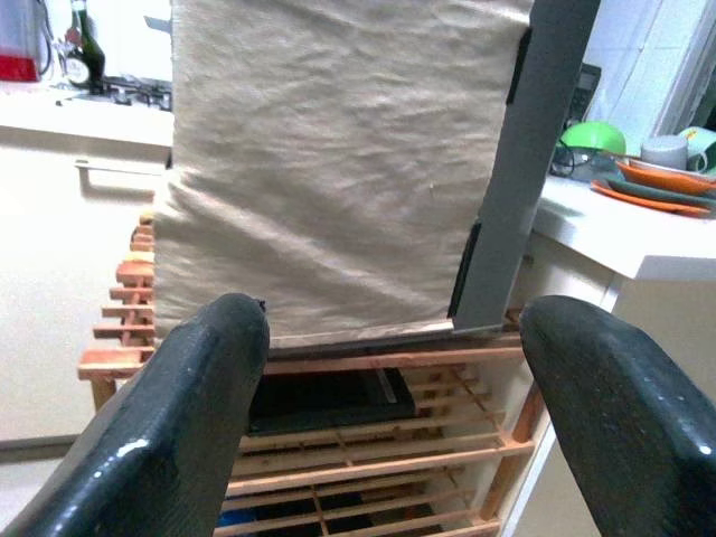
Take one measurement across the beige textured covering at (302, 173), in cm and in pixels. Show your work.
Actual size: about 28.4 cm
Edge pixels: (172, 173), (490, 173)
Size in the image = 490 - 172 = 318 px
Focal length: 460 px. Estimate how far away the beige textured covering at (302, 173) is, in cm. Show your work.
Depth = focal length * actual size / size in the image = 460 * 28.4 / 318 = 41.1 cm
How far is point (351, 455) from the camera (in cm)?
62.4
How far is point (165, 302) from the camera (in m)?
0.41
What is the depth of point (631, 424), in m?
0.07
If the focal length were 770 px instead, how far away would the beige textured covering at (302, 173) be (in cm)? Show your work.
Depth = focal length * actual size / size in the image = 770 * 28.4 / 318 = 68.8 cm
